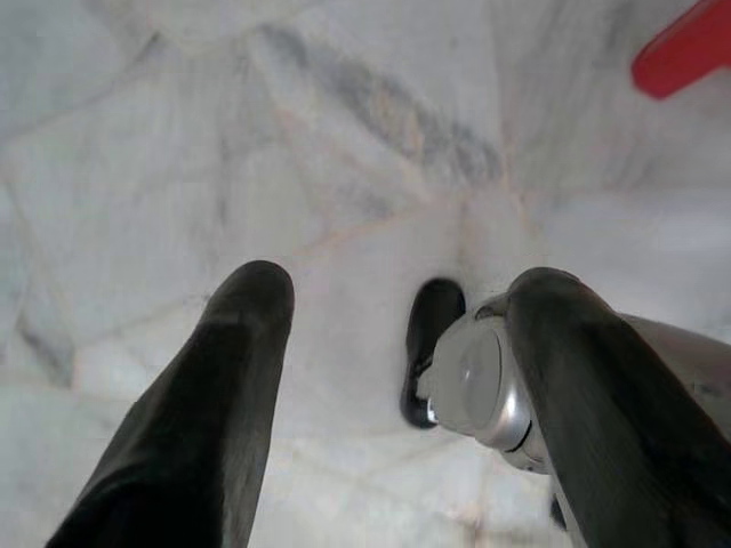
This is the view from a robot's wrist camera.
depth to the spot at pixel (299, 22) = 645 mm.
the spot at pixel (409, 526) distance to camera = 623 mm.
the spot at pixel (402, 164) z distance from camera = 632 mm.
direct distance the spot at pixel (40, 451)–the spot at pixel (370, 265) = 538 mm.
the spot at pixel (146, 281) observed depth = 648 mm.
the spot at pixel (403, 451) to the spot at pixel (146, 281) dist = 428 mm.
the spot at pixel (40, 451) range from camera = 651 mm.
